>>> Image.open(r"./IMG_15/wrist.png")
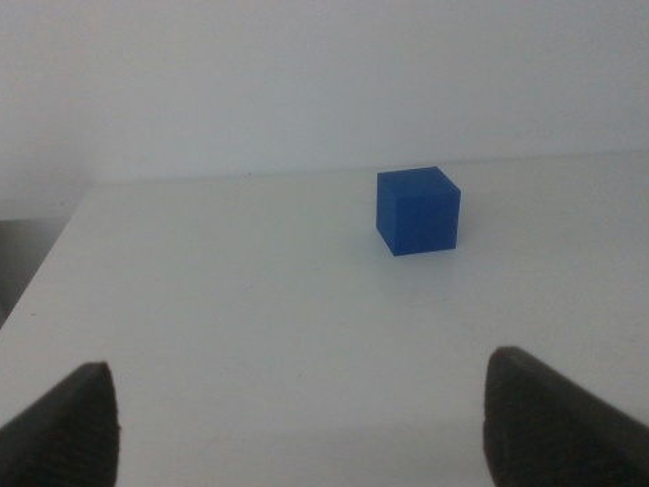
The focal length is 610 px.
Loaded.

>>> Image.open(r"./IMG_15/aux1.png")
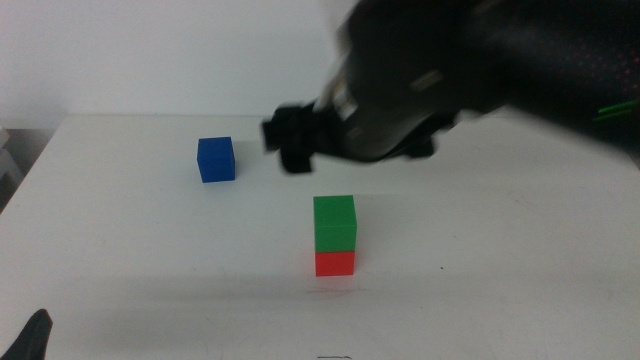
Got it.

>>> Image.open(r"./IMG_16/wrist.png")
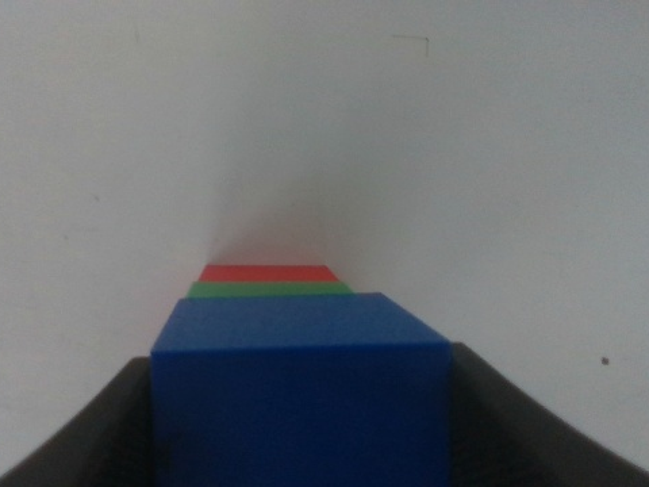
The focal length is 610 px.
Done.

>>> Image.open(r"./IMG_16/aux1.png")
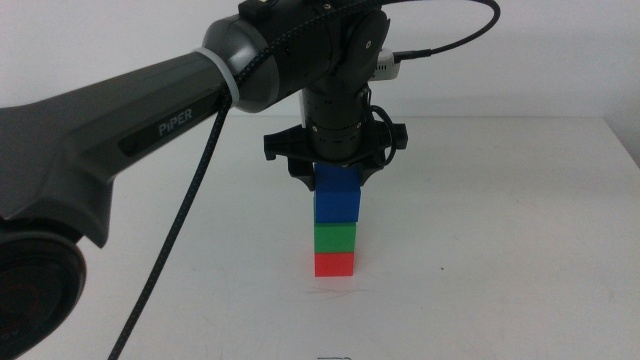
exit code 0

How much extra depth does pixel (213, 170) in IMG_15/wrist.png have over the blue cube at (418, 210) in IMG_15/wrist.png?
6 inches.
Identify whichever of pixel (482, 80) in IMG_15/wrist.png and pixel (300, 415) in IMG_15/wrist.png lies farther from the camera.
Pixel (482, 80) in IMG_15/wrist.png.
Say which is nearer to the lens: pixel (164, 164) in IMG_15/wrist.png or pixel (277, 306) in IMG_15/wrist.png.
Pixel (277, 306) in IMG_15/wrist.png.
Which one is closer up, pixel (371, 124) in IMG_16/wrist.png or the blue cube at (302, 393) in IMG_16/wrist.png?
The blue cube at (302, 393) in IMG_16/wrist.png.
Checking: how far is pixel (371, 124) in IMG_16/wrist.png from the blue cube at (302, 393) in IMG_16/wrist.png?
6 inches.
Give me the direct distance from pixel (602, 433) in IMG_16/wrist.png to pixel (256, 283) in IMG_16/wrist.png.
7 inches.
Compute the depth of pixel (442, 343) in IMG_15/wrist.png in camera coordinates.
15 inches.
